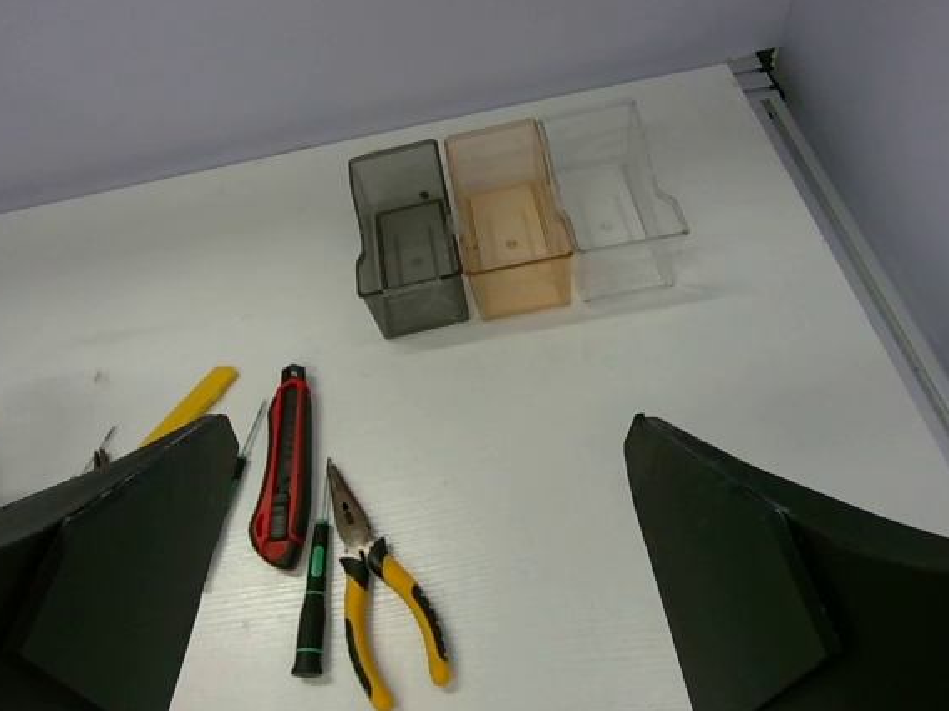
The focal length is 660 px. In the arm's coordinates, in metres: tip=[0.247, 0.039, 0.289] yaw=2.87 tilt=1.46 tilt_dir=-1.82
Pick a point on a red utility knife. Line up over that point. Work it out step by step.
Red utility knife: at (284, 506)
Spot straight below the gripper: (530, 649)
Offset right in the picture ~ -0.158 m
Offset up in the picture ~ 0.092 m
Picture right, in the arm's axes = (cos(yaw), sin(yaw)) = (cos(2.87), sin(2.87)) = (-0.963, 0.268)
Picture up, in the arm's axes = (-sin(yaw), cos(yaw)) = (-0.268, -0.963)
Move = offset right * picture right + offset up * picture up = -0.158 * (-0.963, 0.268) + 0.092 * (-0.268, -0.963) = (0.127, -0.131) m
New position = tip + move = (0.247, 0.039) + (0.127, -0.131) = (0.374, -0.092) m
Distance to move = sqrt(0.127**2 + (-0.131)**2) = 0.182 m
Already lined up (within 0.02 m)? 0.182 >= 0.02, so no
